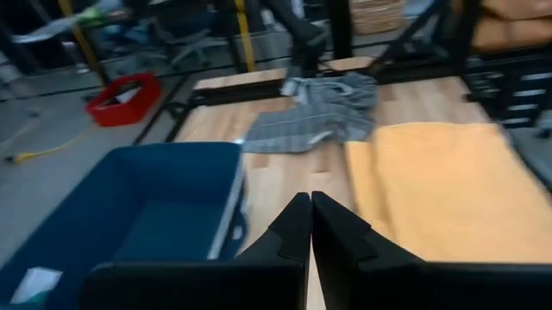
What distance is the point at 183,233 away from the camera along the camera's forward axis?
1.689 ft

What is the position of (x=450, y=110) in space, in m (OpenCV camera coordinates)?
(0.378, -0.103, 0.608)

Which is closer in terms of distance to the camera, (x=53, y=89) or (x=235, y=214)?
(x=235, y=214)

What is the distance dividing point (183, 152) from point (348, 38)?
0.81m

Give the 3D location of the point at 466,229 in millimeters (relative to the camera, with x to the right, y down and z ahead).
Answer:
(281, 108, 414)

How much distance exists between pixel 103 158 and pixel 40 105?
4.24 metres

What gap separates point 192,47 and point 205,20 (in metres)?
0.49

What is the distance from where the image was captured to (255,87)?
2.857ft

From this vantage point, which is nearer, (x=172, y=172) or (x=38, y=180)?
(x=172, y=172)

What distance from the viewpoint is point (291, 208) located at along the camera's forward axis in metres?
0.09

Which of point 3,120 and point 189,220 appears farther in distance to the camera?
point 3,120

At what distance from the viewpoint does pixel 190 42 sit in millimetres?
3505

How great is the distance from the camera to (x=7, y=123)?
3.37 meters

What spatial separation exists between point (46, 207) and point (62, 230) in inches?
86.60

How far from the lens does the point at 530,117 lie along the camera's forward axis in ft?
2.36

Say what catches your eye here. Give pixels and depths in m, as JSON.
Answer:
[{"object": "crumpled grey plaid towel", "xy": [319, 112], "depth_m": 0.596}]

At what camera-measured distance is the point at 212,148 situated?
471 millimetres

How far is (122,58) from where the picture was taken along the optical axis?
3.73 m
